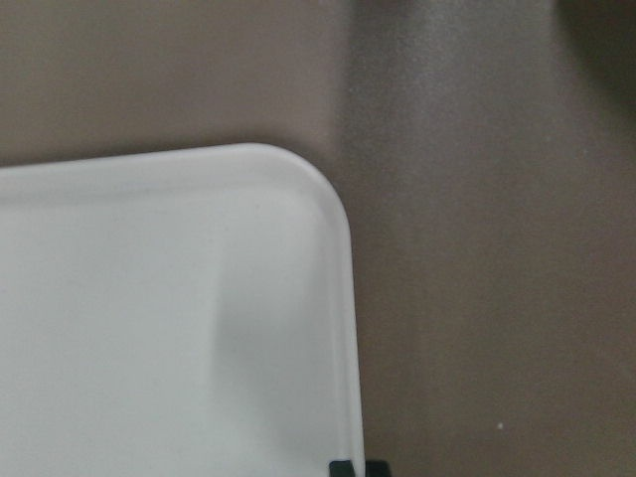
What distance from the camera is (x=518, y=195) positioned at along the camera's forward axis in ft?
0.508

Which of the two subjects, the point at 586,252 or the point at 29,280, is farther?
the point at 29,280

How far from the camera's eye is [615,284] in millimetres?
150

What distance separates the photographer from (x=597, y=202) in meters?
0.152

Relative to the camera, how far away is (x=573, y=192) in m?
0.153

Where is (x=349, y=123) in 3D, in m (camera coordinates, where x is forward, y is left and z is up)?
(0.163, -0.011, 0.040)

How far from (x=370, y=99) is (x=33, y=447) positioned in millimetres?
179

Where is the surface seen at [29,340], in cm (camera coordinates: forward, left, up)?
(17.4, 11.0, -3.9)

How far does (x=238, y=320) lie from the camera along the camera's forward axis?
16.5 cm

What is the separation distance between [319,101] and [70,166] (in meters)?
0.096

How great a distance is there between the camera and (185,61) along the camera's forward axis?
172 mm

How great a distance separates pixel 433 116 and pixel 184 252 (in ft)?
0.333

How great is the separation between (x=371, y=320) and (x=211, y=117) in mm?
94

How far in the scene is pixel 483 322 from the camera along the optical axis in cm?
15.4

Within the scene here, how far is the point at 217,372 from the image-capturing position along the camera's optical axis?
16.5 centimetres

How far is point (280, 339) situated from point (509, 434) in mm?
82

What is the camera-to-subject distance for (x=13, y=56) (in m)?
0.181

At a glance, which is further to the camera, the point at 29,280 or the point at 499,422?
the point at 29,280

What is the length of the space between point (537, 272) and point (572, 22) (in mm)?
86

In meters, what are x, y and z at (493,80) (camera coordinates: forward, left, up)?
(0.158, -0.060, 0.054)
